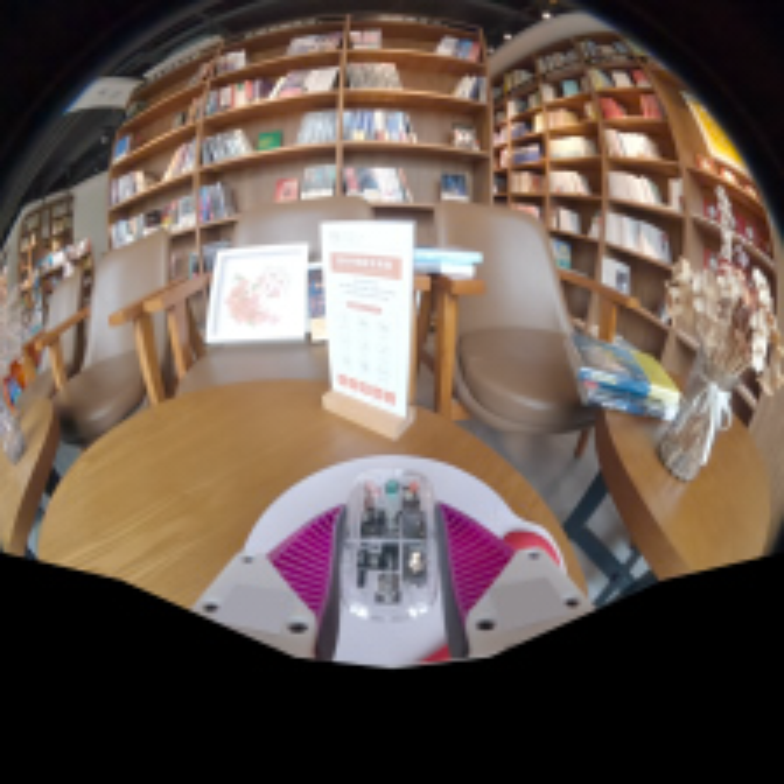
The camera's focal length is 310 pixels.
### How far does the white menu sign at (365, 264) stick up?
It stands 21.1 cm high.

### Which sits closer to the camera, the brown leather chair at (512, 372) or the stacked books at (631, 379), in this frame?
The stacked books is closer to the camera.

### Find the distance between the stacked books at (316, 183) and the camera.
It's 138.8 cm away.

